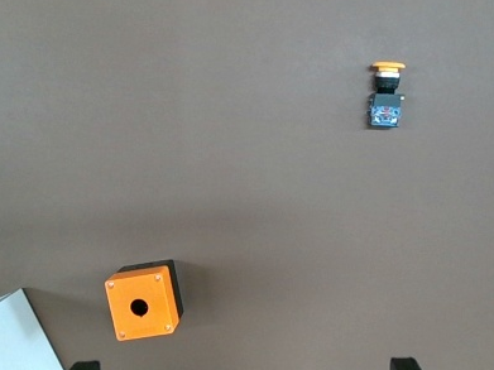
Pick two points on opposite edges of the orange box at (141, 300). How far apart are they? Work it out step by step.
Physical size ≈ 8.5 cm
Edges: (110, 307), (180, 293)
Size in pixels = √((180 - 110)² + (307 - 293)²) = 71 px
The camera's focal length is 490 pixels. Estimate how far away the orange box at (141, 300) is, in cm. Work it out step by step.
Distance from the camera = focal length × physical size / size in pixels = 490 × 8.5 / 71 = 58.7 cm
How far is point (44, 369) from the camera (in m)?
0.626
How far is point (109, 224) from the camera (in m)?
0.640
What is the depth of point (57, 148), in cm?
62.8
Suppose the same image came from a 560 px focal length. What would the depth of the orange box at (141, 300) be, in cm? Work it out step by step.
Distance from the camera = focal length × physical size / size in pixels = 560 × 8.5 / 71 = 67.0 cm
